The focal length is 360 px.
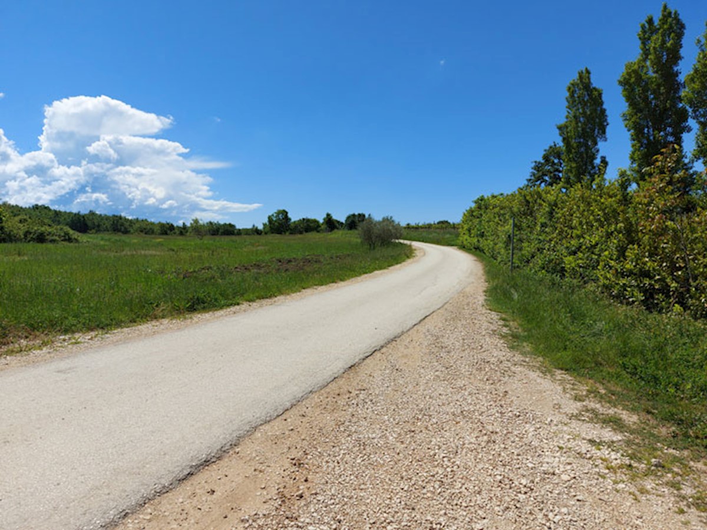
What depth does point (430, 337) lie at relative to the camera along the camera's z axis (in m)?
7.66

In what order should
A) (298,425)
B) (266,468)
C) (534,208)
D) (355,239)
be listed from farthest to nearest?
1. (355,239)
2. (534,208)
3. (298,425)
4. (266,468)

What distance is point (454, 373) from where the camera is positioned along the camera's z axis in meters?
5.65

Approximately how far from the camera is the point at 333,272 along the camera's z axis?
55.7 feet

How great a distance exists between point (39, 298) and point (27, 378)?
4655 millimetres

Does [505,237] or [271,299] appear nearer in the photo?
[271,299]

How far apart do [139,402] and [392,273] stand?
1485cm

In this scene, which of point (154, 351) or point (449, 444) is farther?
point (154, 351)

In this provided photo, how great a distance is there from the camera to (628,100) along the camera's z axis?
16.5 m

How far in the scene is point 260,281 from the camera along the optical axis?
13461 millimetres

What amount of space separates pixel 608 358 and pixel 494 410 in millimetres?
2773

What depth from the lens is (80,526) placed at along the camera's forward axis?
8.36ft

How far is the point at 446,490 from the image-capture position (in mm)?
2955

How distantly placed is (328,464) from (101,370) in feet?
13.4

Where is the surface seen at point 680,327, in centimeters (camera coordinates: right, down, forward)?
(591, 113, 651)

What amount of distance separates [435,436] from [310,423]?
1.39 metres

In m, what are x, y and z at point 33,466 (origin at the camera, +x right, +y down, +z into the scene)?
(-2.77, 1.74, 3.12)

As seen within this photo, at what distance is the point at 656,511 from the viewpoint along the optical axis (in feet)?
8.91

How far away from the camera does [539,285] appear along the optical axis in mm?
12297

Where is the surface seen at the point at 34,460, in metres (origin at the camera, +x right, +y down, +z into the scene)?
(-2.82, 1.73, 3.19)

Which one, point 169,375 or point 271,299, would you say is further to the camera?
point 271,299

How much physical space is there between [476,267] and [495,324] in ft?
43.4

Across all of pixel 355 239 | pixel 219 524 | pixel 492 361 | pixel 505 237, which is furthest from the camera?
pixel 355 239
